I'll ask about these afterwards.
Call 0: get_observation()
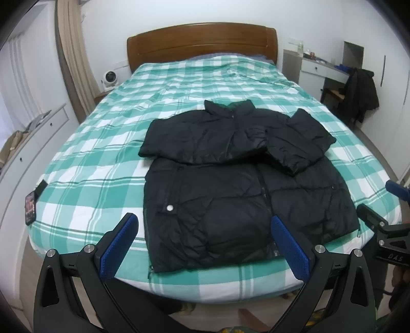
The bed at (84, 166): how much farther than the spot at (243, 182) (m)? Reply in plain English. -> About 0.129 metres.
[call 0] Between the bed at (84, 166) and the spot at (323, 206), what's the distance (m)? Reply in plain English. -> Best guess: 0.689 metres.
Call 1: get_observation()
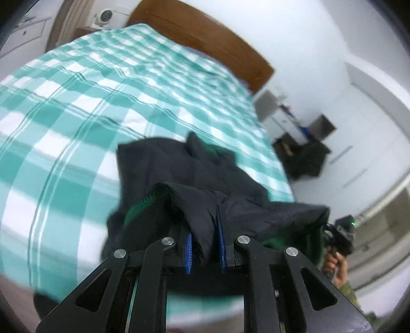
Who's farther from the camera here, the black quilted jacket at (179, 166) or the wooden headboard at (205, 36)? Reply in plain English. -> The wooden headboard is the more distant one.
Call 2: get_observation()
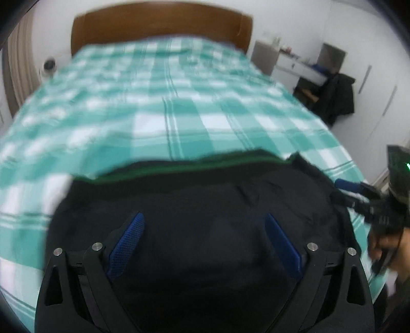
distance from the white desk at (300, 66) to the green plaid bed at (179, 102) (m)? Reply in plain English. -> Straight line: 1.587 metres.
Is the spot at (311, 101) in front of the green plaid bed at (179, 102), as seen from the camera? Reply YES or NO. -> NO.
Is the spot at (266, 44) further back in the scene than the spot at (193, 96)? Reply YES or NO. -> YES.
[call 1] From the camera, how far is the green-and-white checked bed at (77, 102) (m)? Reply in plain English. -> The green-and-white checked bed at (77, 102) sits about 0.302 metres away.
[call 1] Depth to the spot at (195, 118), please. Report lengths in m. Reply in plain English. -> I'd estimate 0.666 metres.
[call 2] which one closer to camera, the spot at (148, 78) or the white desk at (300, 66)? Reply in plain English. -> The spot at (148, 78).
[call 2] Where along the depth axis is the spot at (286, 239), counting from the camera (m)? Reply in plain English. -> Roughly 0.075 metres.
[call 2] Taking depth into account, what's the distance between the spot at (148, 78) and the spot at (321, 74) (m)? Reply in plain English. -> approx 1.980 metres
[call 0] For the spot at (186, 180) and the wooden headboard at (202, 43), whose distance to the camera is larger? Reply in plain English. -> Probably the wooden headboard at (202, 43).
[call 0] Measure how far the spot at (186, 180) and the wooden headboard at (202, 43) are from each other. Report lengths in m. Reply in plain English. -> About 1.759 metres apart.
